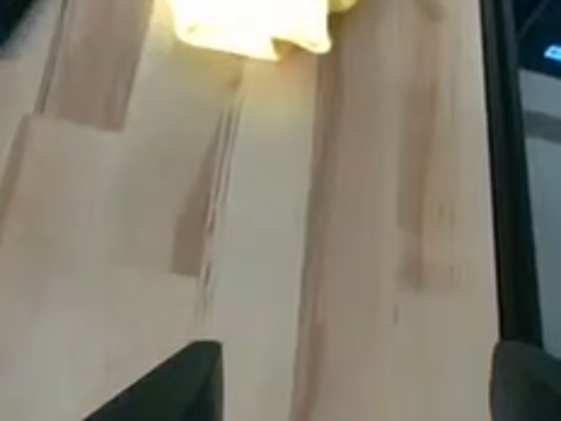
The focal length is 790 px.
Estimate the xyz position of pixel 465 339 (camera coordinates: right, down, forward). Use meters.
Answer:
(0.083, 0.058, 0.347)

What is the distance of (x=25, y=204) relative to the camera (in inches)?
12.85

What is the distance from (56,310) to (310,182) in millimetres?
130

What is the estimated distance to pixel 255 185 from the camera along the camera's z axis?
0.360 meters

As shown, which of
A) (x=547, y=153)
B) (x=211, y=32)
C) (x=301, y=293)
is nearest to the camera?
(x=301, y=293)

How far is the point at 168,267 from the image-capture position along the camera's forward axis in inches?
12.91

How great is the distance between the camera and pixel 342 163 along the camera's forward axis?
38.0 centimetres

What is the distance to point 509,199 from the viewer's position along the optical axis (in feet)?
1.295

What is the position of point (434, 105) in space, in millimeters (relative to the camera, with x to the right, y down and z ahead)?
(81, -55, 415)

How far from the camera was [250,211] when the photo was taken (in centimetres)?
35.2

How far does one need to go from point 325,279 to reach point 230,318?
4.7 centimetres

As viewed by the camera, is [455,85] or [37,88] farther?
[455,85]

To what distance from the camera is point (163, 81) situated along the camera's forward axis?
1.235ft

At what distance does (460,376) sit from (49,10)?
0.843 feet

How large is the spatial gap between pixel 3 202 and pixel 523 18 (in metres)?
0.485

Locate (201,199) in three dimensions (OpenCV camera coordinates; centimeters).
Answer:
(-3.4, -0.5, 34.9)

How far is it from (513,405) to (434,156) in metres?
0.310

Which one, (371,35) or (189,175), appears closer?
(189,175)

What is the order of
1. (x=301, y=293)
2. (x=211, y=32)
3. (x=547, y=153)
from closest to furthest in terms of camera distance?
(x=301, y=293) < (x=211, y=32) < (x=547, y=153)

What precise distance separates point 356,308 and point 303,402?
51mm

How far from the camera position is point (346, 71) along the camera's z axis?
0.411 m

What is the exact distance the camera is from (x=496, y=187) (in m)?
0.398
